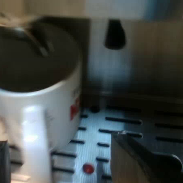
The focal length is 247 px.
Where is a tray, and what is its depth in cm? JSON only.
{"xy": [134, 126], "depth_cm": 25.3}
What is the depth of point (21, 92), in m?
0.17
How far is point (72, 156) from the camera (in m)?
0.24
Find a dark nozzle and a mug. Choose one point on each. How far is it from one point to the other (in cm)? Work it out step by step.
Dark nozzle: at (114, 33), depth ≈ 15.1 cm
Mug: at (33, 94), depth ≈ 16.6 cm
Offset in the image plane ≈ 6.2 cm
Depth offset = 16.6 - 15.1 = 1.5 cm
Distance = √(offset in the image plane² + depth offset²) = √(6.2² + 1.5²) = 6.4 cm
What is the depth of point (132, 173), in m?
0.09
